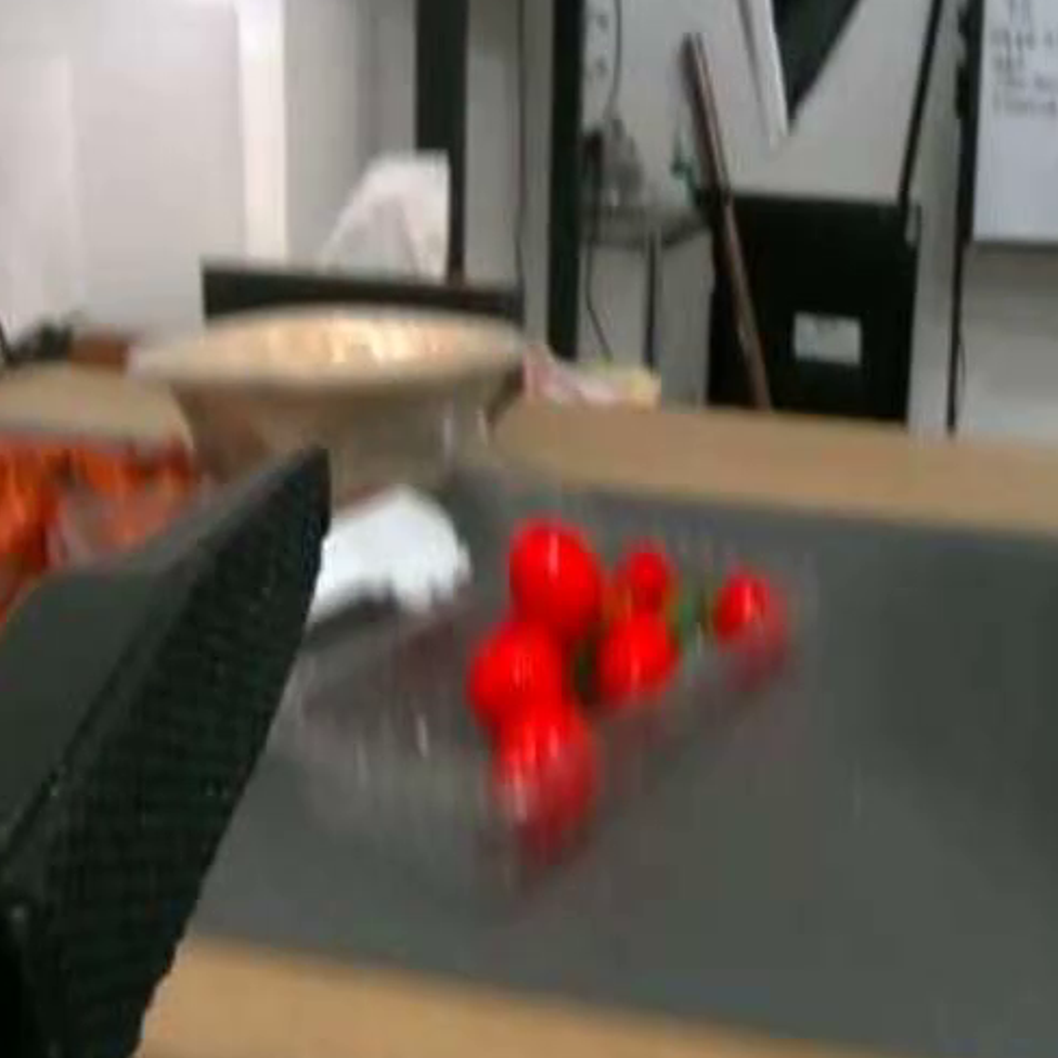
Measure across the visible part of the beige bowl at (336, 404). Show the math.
Actual size: about 15.5 cm
Edges: (181, 404), (493, 404)
Size in pixels = 493 - 181 = 312 px
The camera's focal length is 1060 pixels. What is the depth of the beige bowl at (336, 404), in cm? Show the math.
Distance from the camera = focal length * actual size / size in pixels = 1060 * 15.5 / 312 = 52.7 cm
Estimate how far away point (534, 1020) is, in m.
0.248
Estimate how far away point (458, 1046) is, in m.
0.240
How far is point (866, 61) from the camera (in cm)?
276.3
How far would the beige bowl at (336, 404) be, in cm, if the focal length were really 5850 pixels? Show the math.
Distance from the camera = focal length * actual size / size in pixels = 5850 * 15.5 / 312 = 290.6 cm
